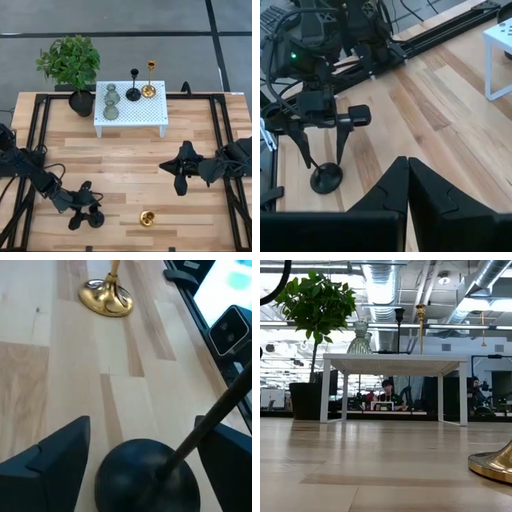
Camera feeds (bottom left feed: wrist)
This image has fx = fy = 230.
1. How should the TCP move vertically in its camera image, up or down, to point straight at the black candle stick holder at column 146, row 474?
Down.
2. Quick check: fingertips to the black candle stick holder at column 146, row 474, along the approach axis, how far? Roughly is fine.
3cm.
